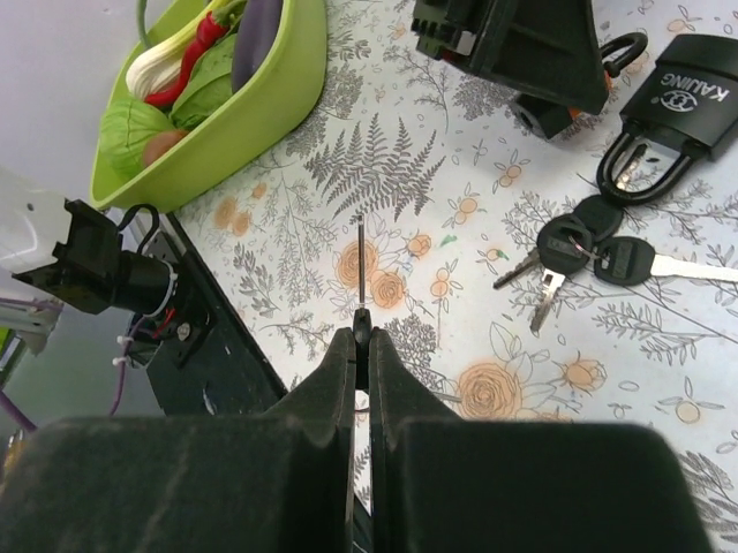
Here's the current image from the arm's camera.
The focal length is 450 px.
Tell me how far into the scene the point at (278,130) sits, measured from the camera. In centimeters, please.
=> 45.3 cm from the camera.
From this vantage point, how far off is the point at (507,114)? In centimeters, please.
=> Estimated at 31.5 cm.
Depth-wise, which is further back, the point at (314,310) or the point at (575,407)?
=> The point at (314,310) is the more distant one.
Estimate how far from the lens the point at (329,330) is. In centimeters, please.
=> It's 35.5 cm away.
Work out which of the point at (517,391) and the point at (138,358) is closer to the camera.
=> the point at (517,391)
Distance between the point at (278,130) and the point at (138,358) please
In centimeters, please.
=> Just about 30.7 cm.
